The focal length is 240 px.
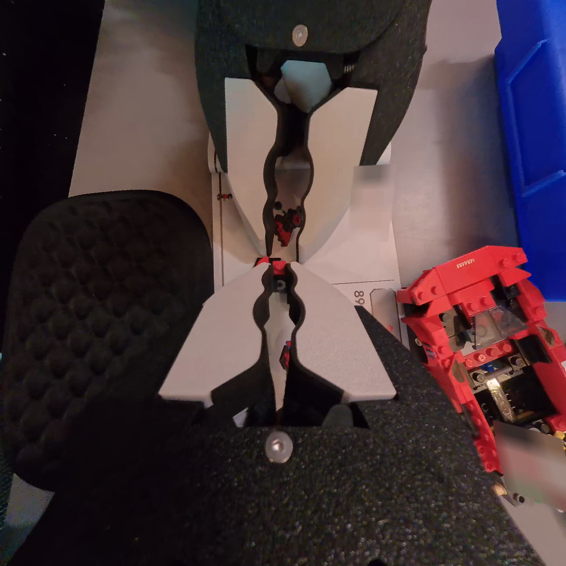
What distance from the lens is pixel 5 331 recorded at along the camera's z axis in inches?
5.70

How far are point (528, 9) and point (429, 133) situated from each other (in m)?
0.069

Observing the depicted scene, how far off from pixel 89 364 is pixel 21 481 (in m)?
0.092

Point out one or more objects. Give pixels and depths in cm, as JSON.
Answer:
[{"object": "assembly", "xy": [279, 266], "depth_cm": 14.2}]

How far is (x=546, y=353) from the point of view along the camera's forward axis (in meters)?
0.129

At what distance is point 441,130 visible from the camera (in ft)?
0.577

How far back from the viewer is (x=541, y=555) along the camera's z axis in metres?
0.137

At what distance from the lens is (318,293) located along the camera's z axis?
0.101 m

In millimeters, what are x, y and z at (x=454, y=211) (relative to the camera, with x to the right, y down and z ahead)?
(121, -51, 167)

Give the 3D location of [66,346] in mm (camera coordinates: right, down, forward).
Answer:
(-130, 38, 142)

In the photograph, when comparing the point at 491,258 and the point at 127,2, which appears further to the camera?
the point at 127,2

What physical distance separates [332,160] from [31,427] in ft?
0.721

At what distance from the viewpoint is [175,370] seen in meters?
0.070

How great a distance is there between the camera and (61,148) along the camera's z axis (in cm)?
17.6

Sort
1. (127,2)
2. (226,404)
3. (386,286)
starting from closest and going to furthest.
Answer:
(226,404), (386,286), (127,2)

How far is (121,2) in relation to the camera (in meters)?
0.199

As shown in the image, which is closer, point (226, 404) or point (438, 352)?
point (226, 404)

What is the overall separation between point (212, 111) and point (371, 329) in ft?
0.400
